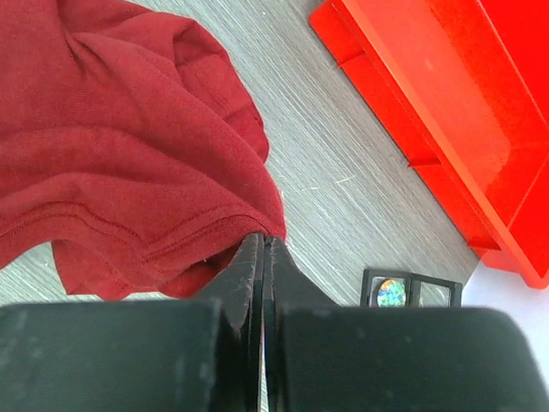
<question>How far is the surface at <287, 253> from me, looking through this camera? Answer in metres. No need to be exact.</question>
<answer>Its depth is about 0.12m.</answer>
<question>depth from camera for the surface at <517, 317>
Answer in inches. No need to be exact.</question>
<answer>20in.</answer>
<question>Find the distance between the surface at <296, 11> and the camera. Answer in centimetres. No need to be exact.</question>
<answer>Its depth is about 40cm.</answer>
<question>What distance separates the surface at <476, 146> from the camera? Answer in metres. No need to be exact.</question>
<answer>About 0.54m.</answer>
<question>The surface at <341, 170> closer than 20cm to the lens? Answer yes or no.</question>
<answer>No</answer>
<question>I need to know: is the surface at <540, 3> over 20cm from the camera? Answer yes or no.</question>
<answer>Yes</answer>
